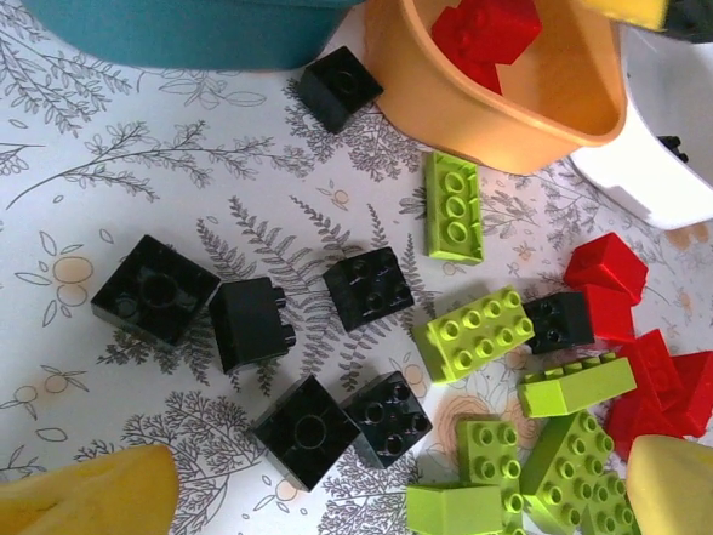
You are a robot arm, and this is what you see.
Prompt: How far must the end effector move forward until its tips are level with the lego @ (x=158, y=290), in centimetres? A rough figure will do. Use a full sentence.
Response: The remaining forward travel before the fingers are even with the lego @ (x=158, y=290) is 9 cm.

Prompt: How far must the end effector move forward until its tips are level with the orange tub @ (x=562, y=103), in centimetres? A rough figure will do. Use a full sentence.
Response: The remaining forward travel before the fingers are even with the orange tub @ (x=562, y=103) is 28 cm.

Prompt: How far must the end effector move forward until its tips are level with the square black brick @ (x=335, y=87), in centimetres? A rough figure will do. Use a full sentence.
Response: The remaining forward travel before the fingers are even with the square black brick @ (x=335, y=87) is 19 cm.

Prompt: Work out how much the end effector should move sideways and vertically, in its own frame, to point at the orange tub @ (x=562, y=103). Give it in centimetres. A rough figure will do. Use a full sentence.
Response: Aligning the claw with the orange tub @ (x=562, y=103) in the end effector's frame takes 12 cm to the right and 5 cm up.

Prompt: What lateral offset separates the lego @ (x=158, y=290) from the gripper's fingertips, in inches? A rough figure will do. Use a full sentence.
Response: Compared with the fingertips, the lego @ (x=158, y=290) sits off to the side by 3 in to the left.

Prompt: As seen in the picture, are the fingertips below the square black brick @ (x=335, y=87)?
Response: Yes.

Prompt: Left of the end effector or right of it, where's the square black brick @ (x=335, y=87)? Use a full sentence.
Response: To grasp the square black brick @ (x=335, y=87), the jaws have to slide left.

